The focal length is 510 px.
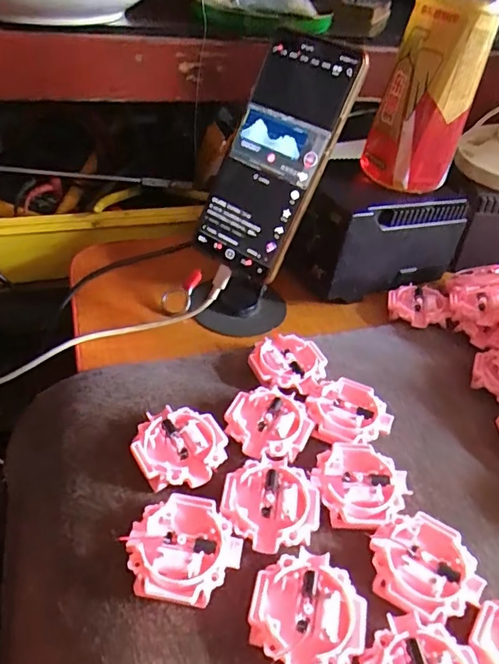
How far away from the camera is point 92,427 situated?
1.069 ft

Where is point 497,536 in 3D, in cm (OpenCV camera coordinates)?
(14.3, 11.9, 29.7)

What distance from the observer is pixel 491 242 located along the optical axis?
494 mm

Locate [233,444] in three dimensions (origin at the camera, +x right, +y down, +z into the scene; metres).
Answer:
(-0.010, 0.068, 0.313)

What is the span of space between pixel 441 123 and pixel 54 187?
0.372 m

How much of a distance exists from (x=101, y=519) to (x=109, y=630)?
57 mm

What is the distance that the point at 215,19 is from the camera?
1.493ft

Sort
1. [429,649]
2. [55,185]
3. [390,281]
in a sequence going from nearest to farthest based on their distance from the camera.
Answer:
[429,649] → [390,281] → [55,185]

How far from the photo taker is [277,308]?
0.447 metres

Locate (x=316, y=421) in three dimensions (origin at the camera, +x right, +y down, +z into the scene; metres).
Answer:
(0.043, 0.058, 0.329)

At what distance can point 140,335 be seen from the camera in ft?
1.303

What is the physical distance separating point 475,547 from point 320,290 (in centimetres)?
23.4

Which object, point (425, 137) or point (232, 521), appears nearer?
point (232, 521)

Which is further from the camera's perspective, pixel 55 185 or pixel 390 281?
pixel 55 185

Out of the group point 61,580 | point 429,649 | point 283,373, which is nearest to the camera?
point 429,649

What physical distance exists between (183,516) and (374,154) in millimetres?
361

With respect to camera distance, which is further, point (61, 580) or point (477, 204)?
point (477, 204)

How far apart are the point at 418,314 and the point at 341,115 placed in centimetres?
17.8

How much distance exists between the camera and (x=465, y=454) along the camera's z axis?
0.339 metres

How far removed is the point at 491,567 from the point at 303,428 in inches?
4.98

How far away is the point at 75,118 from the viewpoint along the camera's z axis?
552 mm

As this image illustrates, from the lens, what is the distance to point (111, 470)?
30.0 cm

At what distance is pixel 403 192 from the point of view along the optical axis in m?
0.450
